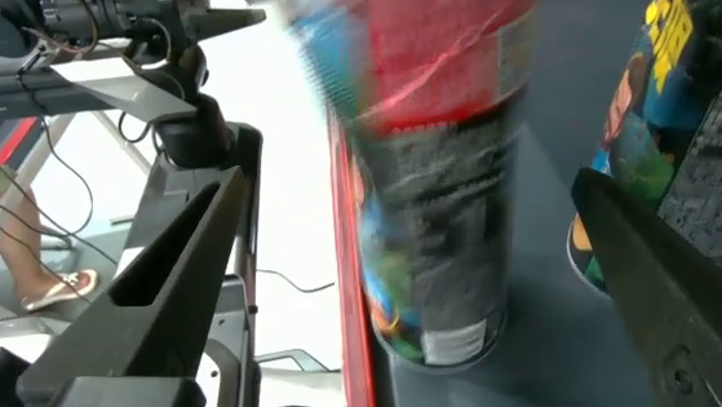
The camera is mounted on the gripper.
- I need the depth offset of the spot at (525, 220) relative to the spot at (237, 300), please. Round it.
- Roughly -0.21 metres
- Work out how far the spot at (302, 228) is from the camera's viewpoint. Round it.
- Roughly 1.39 metres
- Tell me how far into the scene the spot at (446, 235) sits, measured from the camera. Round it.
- Roughly 0.13 metres
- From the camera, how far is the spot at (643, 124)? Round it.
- Roughly 0.14 metres
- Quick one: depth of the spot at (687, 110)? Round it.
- Roughly 0.12 metres
